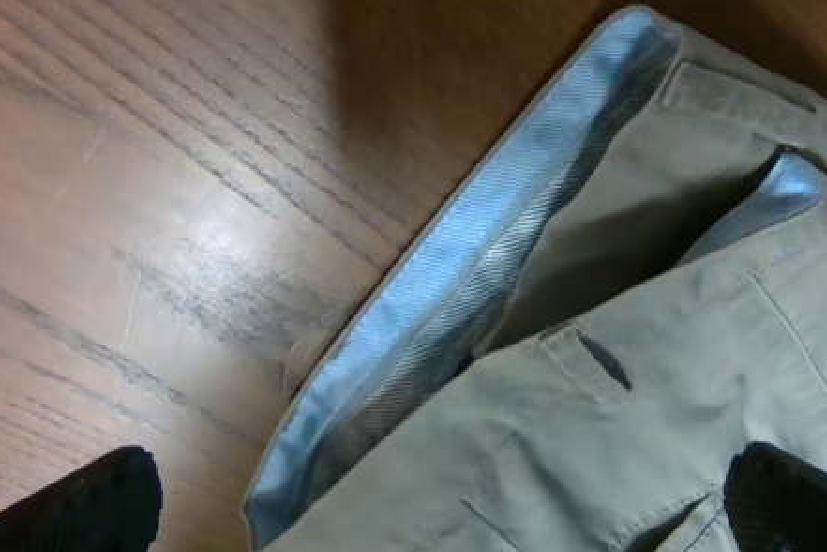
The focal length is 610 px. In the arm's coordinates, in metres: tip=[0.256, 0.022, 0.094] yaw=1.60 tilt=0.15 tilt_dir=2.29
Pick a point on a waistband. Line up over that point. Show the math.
Waistband: pixel (462, 278)
Spot straight below the gripper: (406, 258)
Offset right in the picture ~ 0.017 m
Offset up in the picture ~ -0.004 m
Picture right, in the arm's axes = (cos(yaw), sin(yaw)) = (cos(1.60), sin(1.60)) = (-0.029, 1.000)
Picture up, in the arm's axes = (-sin(yaw), cos(yaw)) = (-1.000, -0.029)
Move = offset right * picture right + offset up * picture up = 0.017 * (-0.029, 1.000) + (-0.004) * (-1.000, -0.029) = (0.004, 0.017) m
Goal = tip + move = (0.256, 0.022) + (0.004, 0.017) = (0.260, 0.039) m
Length of the move = sqrt(0.004**2 + 0.017**2) = 0.017 m
Lined up already (within 0.02 m)? 0.017 < 0.02, so yes
